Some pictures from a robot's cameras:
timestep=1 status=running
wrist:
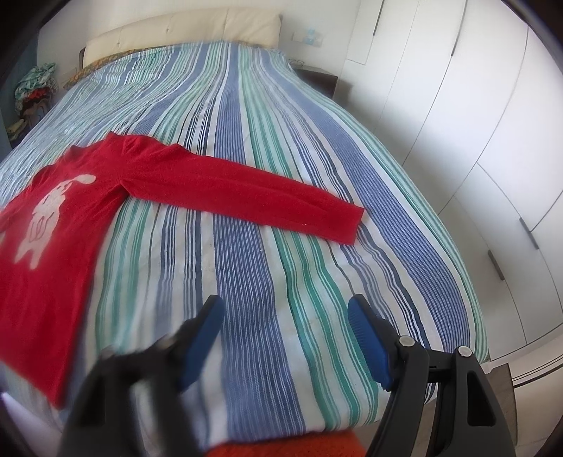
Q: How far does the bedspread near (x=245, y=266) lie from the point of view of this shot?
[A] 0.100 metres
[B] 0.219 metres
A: [B] 0.219 metres
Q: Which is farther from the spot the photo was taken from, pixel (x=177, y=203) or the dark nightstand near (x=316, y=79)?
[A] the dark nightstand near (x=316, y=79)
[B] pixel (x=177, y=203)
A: [A] the dark nightstand near (x=316, y=79)
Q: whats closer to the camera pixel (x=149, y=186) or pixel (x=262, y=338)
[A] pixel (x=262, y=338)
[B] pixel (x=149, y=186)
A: [A] pixel (x=262, y=338)
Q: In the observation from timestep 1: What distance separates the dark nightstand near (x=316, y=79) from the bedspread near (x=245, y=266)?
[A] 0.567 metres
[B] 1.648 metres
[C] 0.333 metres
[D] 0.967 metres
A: [B] 1.648 metres
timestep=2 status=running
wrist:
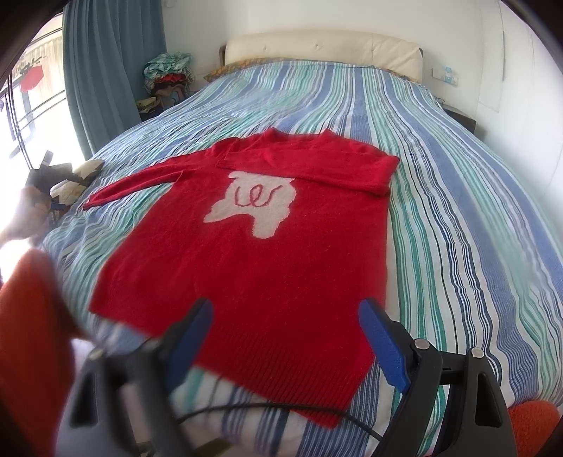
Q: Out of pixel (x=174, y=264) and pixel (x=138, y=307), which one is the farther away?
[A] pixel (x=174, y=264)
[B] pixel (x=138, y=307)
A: [A] pixel (x=174, y=264)
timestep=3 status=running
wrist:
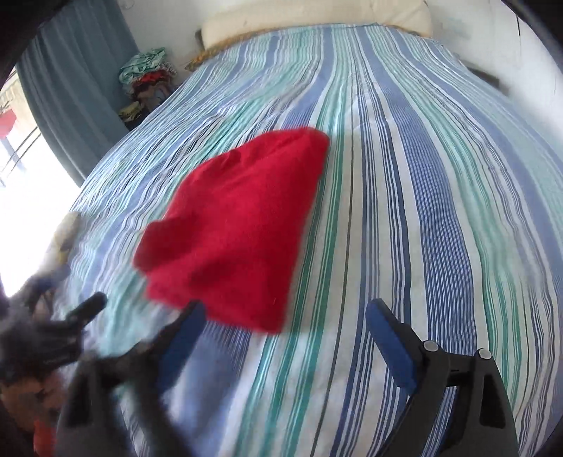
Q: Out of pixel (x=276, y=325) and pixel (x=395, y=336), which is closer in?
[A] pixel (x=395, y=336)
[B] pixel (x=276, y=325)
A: [A] pixel (x=395, y=336)
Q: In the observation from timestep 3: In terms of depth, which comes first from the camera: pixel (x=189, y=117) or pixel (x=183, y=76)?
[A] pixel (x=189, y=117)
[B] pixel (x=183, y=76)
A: [A] pixel (x=189, y=117)
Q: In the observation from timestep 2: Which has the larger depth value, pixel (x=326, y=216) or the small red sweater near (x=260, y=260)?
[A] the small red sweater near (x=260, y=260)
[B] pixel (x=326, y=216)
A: [B] pixel (x=326, y=216)
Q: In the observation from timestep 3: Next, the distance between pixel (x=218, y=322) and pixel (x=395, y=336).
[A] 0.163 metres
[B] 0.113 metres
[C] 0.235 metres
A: [A] 0.163 metres
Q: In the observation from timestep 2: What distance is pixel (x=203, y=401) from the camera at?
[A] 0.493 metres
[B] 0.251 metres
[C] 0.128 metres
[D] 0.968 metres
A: [C] 0.128 metres
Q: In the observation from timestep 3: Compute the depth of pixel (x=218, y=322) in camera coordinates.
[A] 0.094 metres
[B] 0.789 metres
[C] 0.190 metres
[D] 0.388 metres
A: [C] 0.190 metres
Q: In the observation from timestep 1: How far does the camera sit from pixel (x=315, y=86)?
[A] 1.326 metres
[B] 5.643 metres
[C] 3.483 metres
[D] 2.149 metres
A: [A] 1.326 metres
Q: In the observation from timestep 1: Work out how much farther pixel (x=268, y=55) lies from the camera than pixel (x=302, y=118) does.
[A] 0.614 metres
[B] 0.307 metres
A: [A] 0.614 metres
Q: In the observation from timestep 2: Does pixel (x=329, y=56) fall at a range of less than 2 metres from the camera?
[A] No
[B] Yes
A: [B] Yes
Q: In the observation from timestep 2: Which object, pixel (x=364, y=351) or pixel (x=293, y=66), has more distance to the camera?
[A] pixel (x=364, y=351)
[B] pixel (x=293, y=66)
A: [B] pixel (x=293, y=66)
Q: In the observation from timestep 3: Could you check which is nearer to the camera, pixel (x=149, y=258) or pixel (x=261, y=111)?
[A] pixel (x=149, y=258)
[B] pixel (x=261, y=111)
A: [A] pixel (x=149, y=258)
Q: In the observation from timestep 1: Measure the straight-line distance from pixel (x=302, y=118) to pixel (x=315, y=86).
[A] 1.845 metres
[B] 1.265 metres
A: [B] 1.265 metres
